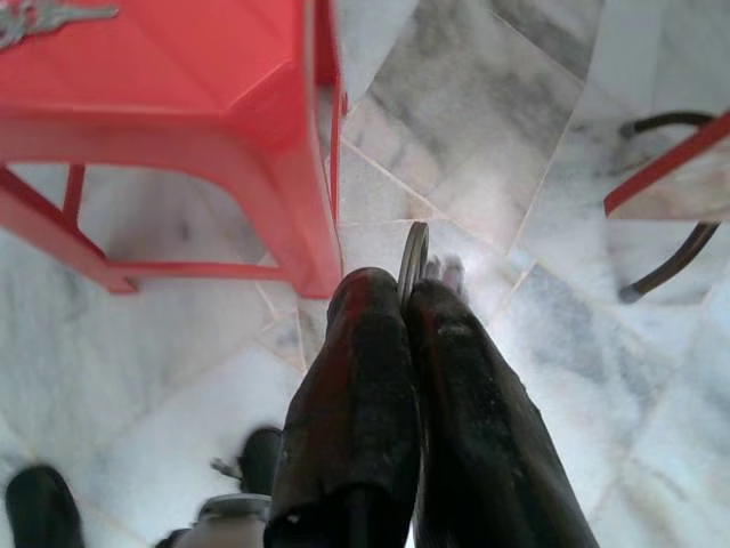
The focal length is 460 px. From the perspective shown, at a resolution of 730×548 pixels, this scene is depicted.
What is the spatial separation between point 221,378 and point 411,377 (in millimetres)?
629

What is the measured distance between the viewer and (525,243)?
71.7 cm

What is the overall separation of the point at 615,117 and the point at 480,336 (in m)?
0.869

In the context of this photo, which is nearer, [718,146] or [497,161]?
[718,146]

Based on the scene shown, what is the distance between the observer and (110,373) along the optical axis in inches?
24.87

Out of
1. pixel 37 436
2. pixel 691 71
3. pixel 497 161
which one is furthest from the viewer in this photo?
pixel 691 71

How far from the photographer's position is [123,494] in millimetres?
608

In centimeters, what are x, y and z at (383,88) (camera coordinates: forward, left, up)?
(74.3, -3.1, 29.2)

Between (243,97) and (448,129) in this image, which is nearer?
(243,97)

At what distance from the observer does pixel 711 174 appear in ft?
1.158

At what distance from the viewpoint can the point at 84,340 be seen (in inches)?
25.07

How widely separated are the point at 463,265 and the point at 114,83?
0.550m

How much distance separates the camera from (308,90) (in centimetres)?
27.4

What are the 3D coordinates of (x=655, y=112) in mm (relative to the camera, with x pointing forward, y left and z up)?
(801, -510, 273)

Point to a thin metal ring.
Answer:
[413,252]

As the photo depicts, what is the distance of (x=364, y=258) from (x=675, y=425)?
0.534 metres

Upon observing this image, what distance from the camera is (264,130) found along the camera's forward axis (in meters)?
0.253

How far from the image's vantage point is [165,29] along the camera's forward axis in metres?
0.247
